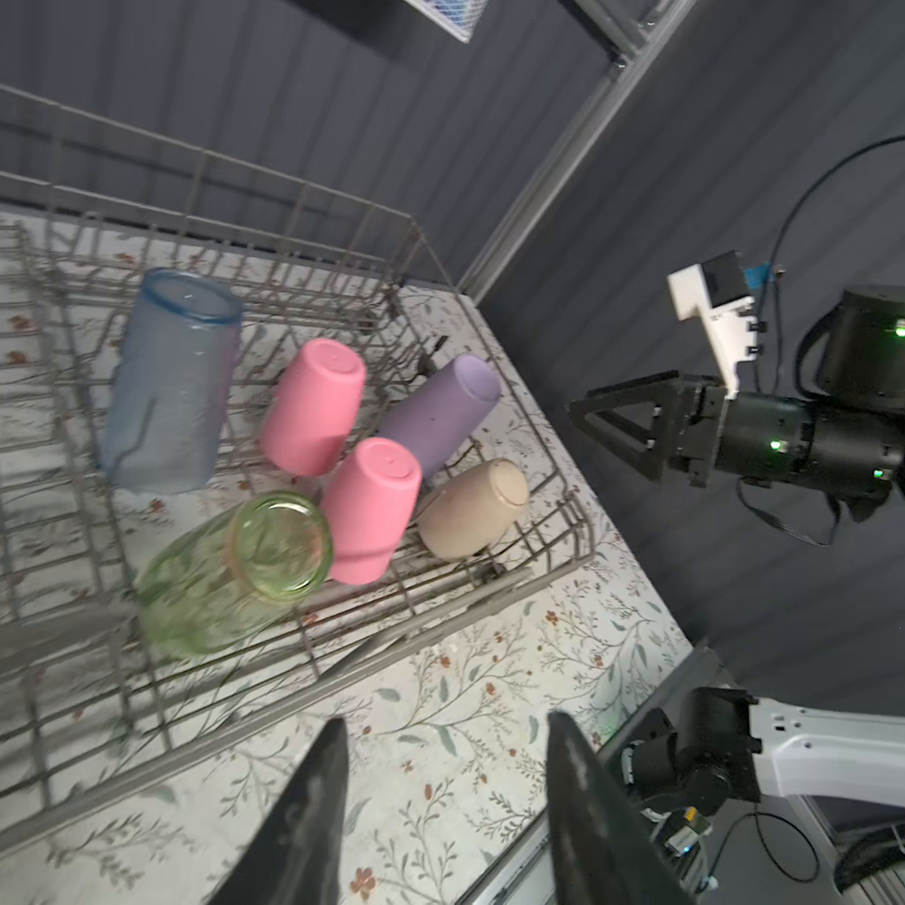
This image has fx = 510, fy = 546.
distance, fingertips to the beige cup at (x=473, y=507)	38.9 centimetres.
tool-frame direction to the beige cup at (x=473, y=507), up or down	Down.
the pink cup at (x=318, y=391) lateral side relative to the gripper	Left.
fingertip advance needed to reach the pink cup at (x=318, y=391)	35.0 centimetres.
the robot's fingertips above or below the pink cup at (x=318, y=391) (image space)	Below.
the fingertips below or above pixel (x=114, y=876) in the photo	Above.
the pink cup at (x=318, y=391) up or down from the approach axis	Down.
